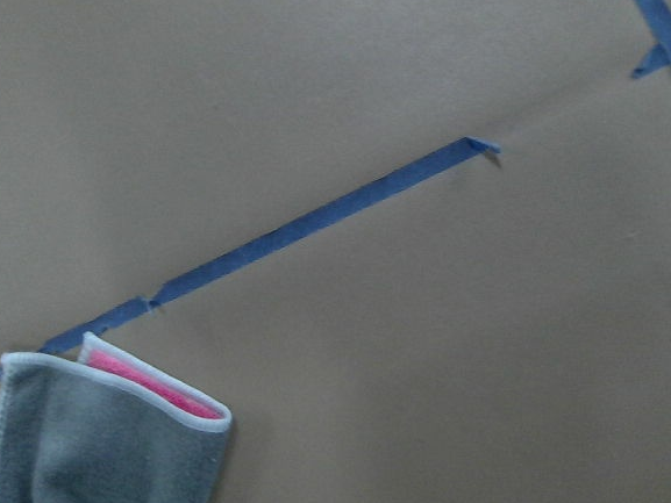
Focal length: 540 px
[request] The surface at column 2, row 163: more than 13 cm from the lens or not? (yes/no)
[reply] yes
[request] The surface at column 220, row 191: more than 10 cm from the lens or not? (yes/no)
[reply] yes
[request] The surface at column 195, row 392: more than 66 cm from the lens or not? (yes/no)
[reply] no
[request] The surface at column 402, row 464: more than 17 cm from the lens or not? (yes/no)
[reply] yes
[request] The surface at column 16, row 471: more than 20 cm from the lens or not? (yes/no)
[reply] yes
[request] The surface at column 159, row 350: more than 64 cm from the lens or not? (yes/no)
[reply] no
